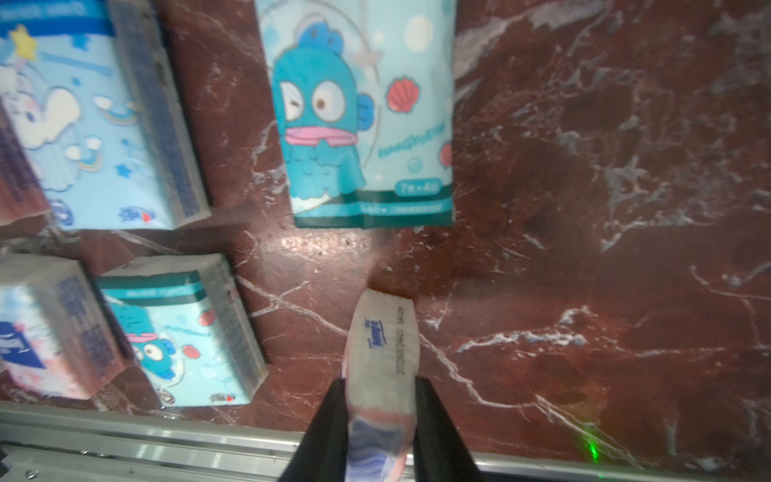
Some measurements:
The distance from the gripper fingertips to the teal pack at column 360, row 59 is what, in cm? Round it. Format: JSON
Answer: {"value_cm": 10}
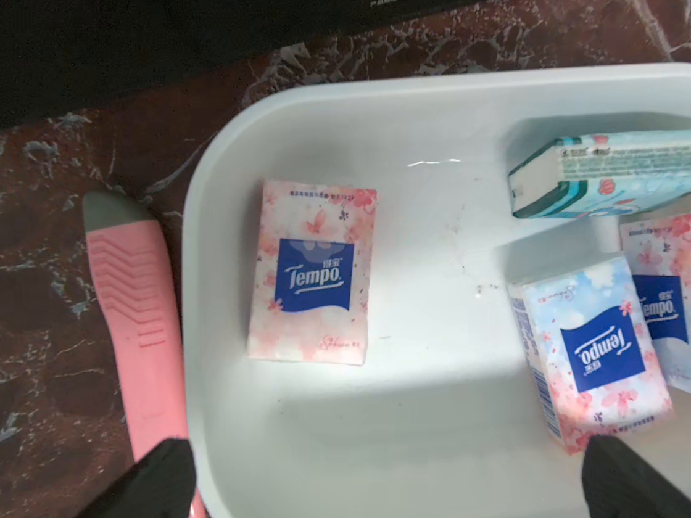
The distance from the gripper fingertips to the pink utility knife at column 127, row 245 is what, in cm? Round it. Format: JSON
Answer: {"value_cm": 16}
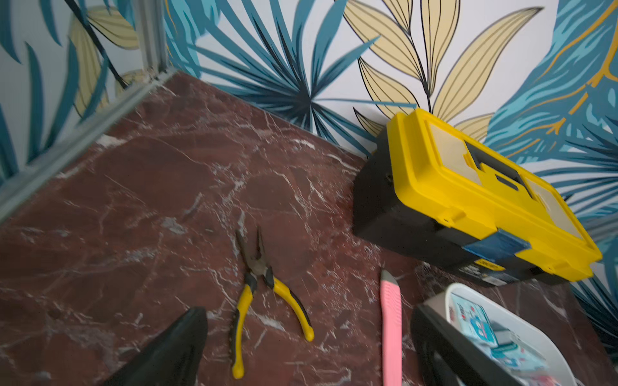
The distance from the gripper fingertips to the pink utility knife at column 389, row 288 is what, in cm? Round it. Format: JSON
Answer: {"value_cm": 29}
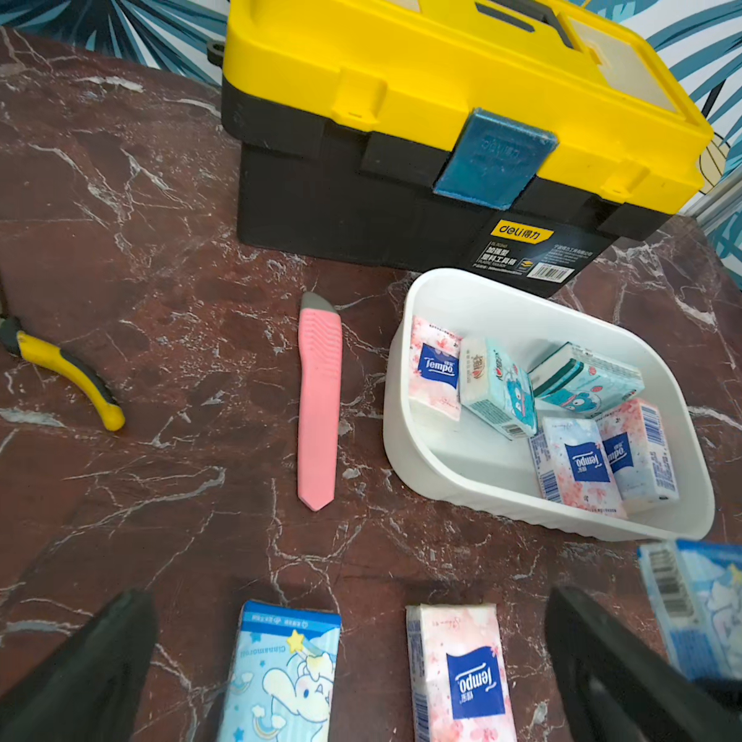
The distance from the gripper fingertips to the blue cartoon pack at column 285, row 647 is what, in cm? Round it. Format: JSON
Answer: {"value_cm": 14}
